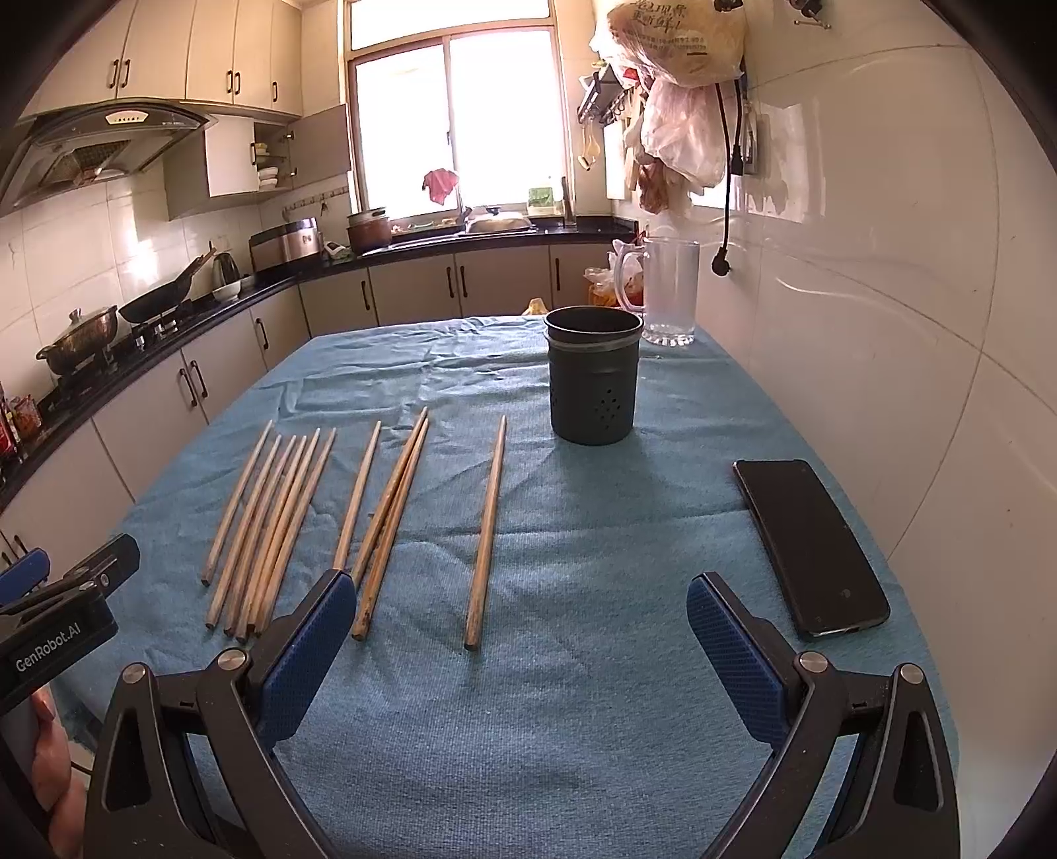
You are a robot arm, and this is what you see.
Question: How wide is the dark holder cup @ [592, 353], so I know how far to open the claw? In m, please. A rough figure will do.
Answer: ~0.07 m.

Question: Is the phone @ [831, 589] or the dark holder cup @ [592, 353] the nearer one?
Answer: The phone.

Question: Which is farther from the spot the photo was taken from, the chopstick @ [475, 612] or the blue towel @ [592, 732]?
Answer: The chopstick.

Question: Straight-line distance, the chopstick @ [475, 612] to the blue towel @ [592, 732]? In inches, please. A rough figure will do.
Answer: ~3 in.

